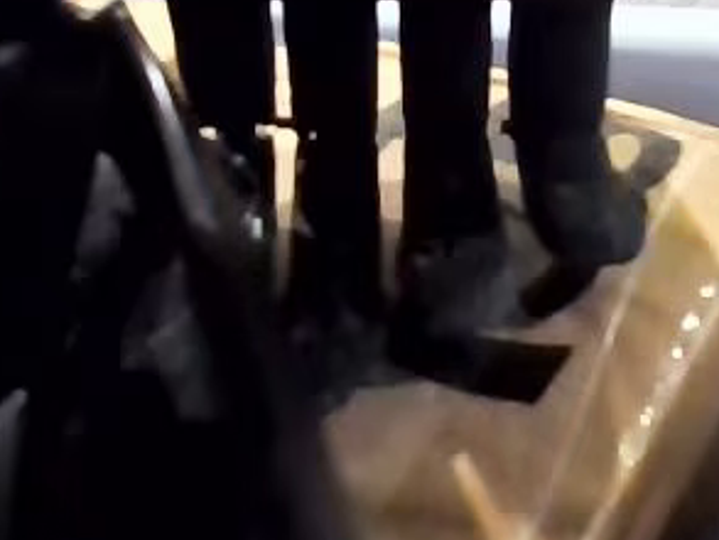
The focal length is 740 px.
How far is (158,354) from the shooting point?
0.076 meters

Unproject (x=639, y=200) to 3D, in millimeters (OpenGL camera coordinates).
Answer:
(36, 9, -98)

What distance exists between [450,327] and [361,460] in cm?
1.9

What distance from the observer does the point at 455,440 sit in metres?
0.085

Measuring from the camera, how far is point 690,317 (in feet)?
0.308

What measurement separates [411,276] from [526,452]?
0.92 inches

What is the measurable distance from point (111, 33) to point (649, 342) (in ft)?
0.227

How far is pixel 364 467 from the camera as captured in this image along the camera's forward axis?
8.3cm

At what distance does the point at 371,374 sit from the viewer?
88 mm

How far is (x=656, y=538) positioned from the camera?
0.305ft

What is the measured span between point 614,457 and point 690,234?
0.112 ft

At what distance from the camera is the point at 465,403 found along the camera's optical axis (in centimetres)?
8.6

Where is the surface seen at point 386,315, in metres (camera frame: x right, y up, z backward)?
(0.003, -0.005, -0.091)

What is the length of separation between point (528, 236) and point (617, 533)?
0.035m

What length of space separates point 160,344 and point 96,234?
1.3cm

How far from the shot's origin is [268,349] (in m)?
0.075

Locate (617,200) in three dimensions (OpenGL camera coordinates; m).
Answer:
(0.032, 0.009, -0.094)

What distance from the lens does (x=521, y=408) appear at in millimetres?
86
